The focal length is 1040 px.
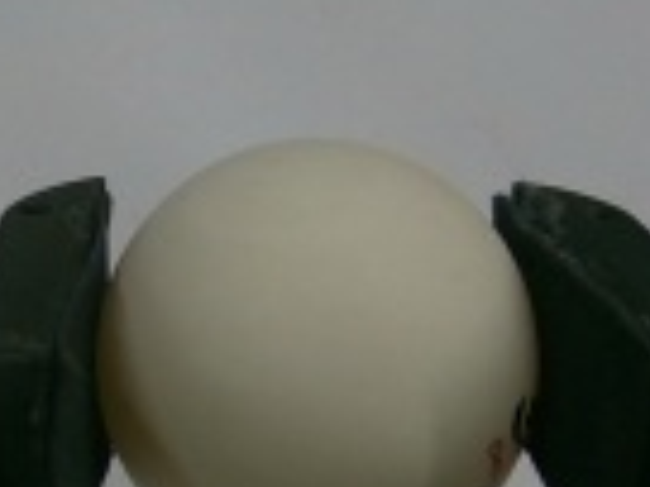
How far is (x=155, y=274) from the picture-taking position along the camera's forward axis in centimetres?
8.6

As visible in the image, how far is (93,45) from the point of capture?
0.280m

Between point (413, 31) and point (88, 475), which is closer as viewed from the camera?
point (88, 475)

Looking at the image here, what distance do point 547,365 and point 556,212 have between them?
14mm

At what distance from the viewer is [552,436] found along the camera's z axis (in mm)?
91

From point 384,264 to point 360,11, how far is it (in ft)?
0.787

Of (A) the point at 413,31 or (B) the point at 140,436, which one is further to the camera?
(A) the point at 413,31

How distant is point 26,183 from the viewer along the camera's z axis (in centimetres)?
25.3

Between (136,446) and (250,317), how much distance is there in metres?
0.015

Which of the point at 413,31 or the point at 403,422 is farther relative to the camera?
the point at 413,31

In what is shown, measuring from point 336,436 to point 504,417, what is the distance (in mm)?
15

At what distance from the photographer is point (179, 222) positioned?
89mm

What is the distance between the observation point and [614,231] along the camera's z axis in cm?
9.3

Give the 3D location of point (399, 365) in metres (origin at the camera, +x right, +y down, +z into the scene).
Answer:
(0.005, 0.009, 0.081)

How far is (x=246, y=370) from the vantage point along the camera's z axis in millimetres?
81

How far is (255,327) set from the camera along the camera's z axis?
0.082 m

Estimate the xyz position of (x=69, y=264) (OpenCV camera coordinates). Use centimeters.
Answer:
(-2.1, 0.2, 8.4)

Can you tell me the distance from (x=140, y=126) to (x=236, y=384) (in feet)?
0.653

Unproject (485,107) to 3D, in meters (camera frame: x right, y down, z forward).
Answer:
(0.046, -0.040, 0.307)

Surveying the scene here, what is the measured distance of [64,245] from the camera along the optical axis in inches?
3.45
